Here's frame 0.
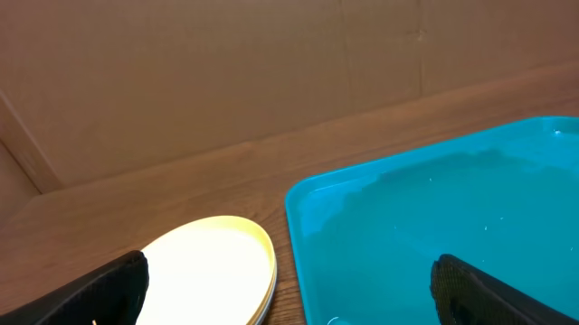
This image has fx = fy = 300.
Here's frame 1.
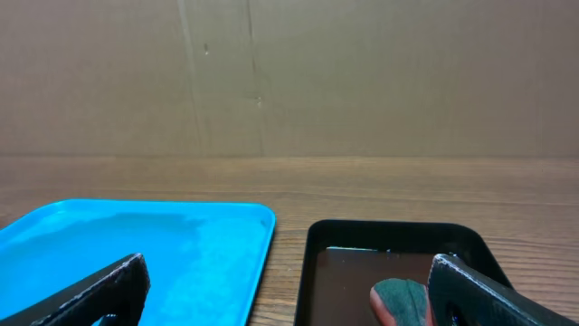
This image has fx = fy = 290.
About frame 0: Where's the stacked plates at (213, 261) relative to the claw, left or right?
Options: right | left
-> left
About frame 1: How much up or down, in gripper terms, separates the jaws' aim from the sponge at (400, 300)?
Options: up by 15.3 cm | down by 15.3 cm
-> down by 15.3 cm
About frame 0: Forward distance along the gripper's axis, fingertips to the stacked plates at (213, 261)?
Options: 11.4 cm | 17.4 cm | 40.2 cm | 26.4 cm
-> 17.4 cm
